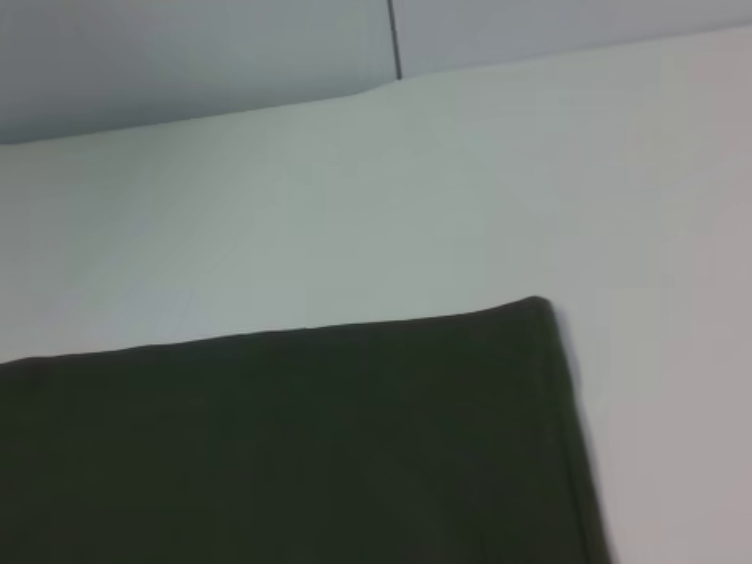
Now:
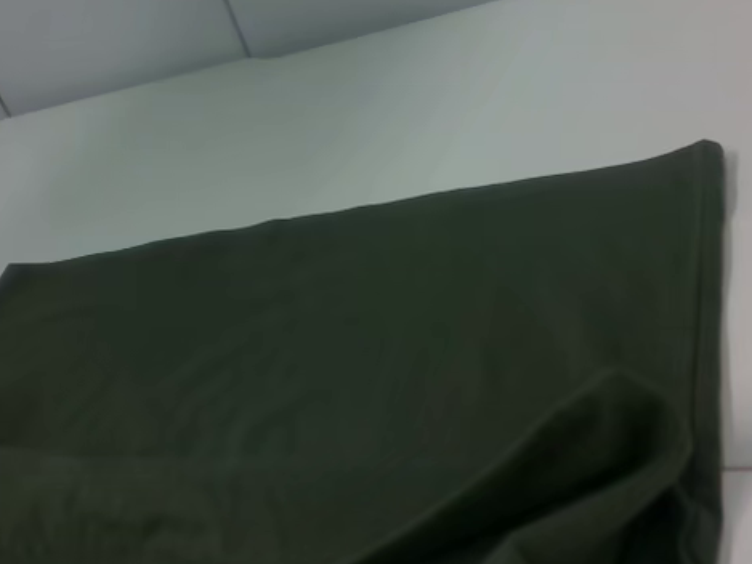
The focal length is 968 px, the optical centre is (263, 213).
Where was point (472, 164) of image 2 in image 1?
[272, 300]
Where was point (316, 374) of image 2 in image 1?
out of view
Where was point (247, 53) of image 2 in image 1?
out of view
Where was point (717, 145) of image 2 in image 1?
[547, 301]
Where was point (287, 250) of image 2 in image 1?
[52, 403]
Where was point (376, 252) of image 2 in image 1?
[171, 412]
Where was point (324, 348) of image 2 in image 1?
[120, 555]
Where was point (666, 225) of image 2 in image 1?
[515, 397]
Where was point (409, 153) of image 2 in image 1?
[193, 279]
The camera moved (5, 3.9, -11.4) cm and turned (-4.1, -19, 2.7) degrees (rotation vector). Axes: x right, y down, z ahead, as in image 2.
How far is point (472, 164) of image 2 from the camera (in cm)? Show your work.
Same point in image 1: (272, 300)
Lens distortion: small
With the camera's turn undone = (272, 300) rotated by (4.1, 19, -2.7) degrees = (608, 225)
Parallax in x = 608 - 472 = 136 px
Pixels from centre = 608 - 263 = 345 px
Depth = (focal length * move right - pixels from centre * move ahead) / parallax = (968 * 5 - 345 * (-11.4)) / 136 = (4840 - (-3933)) / 136 = 8773 / 136 = 64.5 cm
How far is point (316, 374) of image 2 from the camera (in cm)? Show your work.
Same point in image 1: out of view, so can't triangulate
Depth: about 50.7 cm
